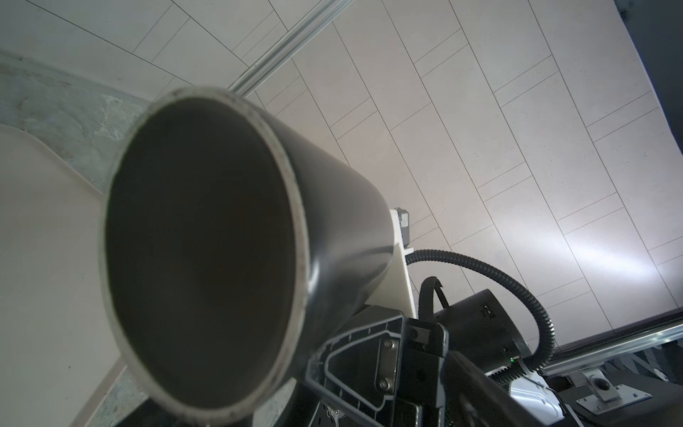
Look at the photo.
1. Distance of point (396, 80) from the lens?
From the lens, point (396, 80) is about 61.0 centimeters away.
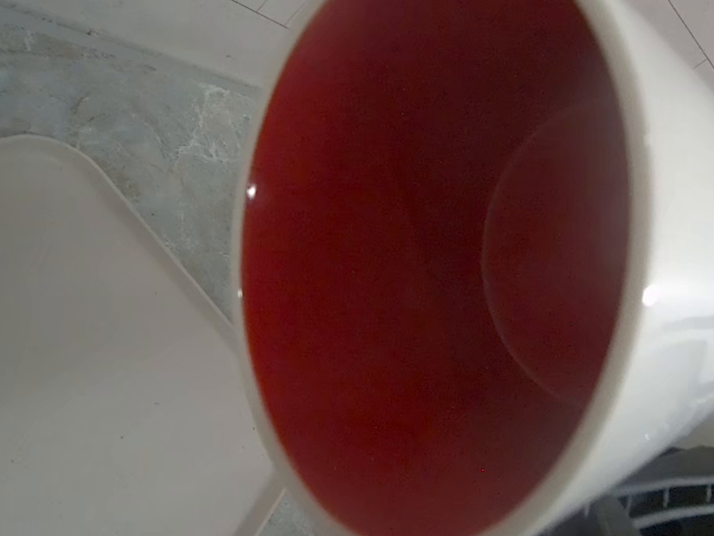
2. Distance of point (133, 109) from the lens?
From the lens, point (133, 109) is about 48.3 centimeters away.
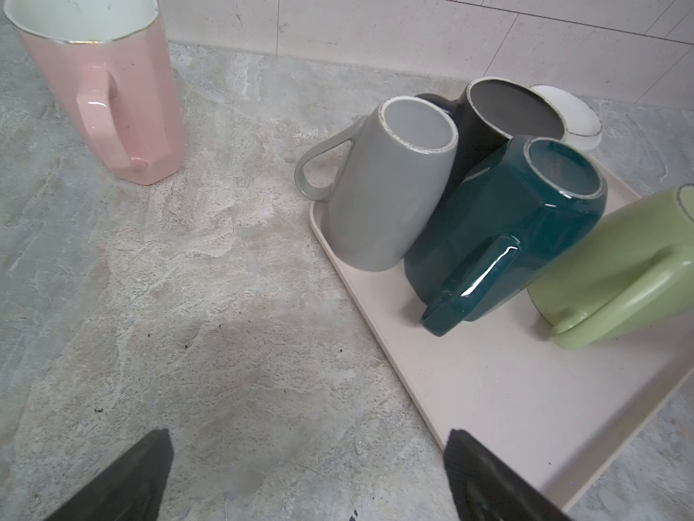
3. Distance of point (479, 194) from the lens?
From the lens, point (479, 194) is about 19.5 centimeters away.
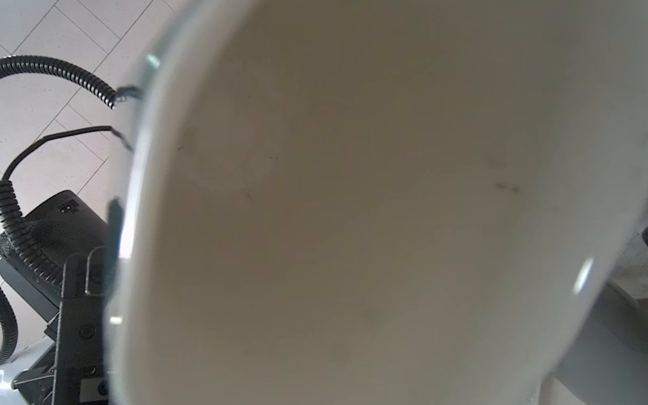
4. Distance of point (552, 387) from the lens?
From the lens, point (552, 387) is about 35.0 centimeters away.
